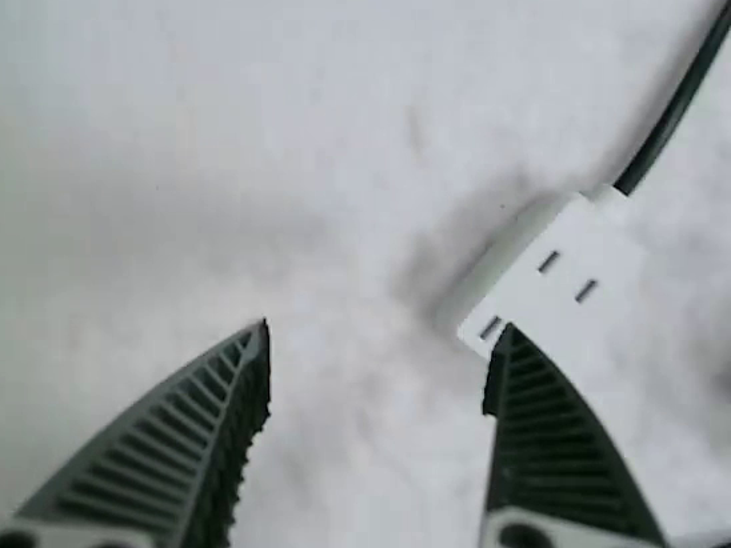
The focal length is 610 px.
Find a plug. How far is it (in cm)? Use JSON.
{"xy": [560, 272], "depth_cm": 15.3}
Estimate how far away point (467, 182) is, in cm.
15.0
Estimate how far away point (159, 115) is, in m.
0.15
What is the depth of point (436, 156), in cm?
15.0
